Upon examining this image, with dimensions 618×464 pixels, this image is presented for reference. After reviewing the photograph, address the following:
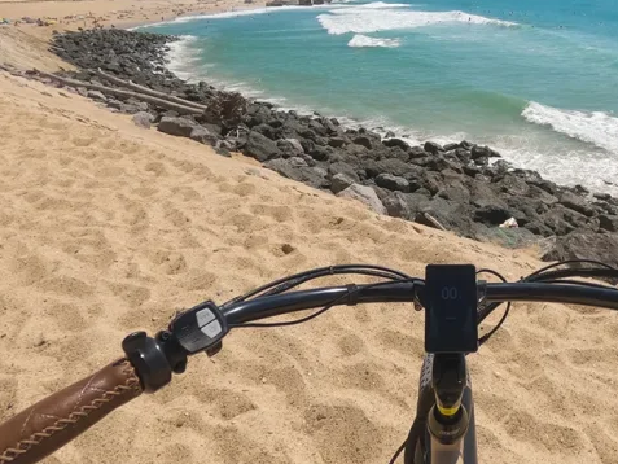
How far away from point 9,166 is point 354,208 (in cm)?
400

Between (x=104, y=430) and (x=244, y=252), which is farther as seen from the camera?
(x=244, y=252)

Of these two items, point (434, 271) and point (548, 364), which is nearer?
point (434, 271)

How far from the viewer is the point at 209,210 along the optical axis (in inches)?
236

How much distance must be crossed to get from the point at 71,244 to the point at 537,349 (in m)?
4.00

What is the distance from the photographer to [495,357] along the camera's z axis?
3.81 metres

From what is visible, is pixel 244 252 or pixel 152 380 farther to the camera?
pixel 244 252

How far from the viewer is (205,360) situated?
13.2 ft

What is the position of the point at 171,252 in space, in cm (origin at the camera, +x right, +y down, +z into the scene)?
(-112, 13, 522)

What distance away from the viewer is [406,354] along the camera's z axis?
3.85 metres

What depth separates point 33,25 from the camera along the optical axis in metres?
40.8

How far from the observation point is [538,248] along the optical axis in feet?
21.1

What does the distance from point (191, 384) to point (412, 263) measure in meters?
2.23

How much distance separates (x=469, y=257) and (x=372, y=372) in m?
2.07

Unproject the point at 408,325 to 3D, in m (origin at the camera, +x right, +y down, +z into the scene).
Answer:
(0.77, 0.68, 4.07)

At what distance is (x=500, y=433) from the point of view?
324cm

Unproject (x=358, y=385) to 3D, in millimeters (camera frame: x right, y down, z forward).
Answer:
(355, 950, 3637)

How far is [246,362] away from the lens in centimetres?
392

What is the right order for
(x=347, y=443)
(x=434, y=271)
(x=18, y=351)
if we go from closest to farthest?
(x=434, y=271), (x=347, y=443), (x=18, y=351)

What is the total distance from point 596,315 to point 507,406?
4.44 feet

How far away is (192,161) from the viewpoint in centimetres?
755

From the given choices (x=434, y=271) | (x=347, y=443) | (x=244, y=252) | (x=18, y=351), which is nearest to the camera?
(x=434, y=271)

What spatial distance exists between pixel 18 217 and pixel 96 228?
0.79m
